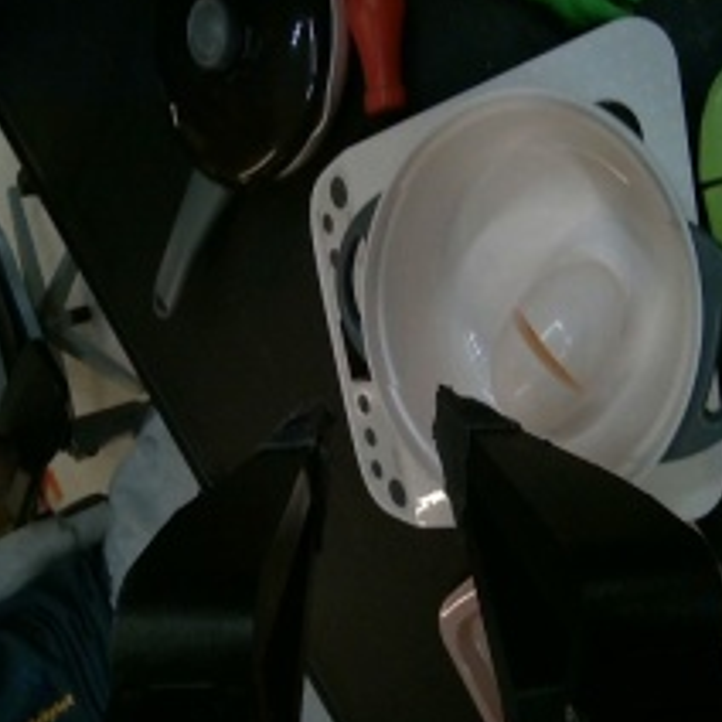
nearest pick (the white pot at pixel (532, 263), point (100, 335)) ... The white pot at pixel (532, 263).
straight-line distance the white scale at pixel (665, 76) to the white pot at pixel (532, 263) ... 7 centimeters.
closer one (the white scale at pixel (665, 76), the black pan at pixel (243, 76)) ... The white scale.
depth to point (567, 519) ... 8 centimeters.
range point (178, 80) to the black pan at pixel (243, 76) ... 4 centimeters.
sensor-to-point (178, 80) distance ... 28 centimeters.
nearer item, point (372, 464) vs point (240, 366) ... Point (372, 464).
